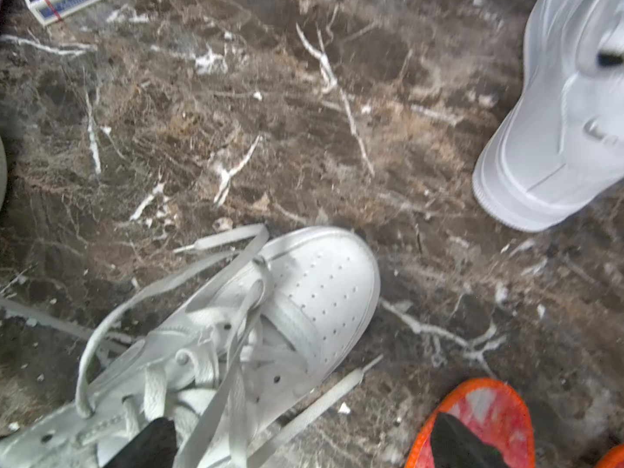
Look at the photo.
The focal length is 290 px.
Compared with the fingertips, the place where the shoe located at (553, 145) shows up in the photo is higher.
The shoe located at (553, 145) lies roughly 20.3cm from the fingertips.
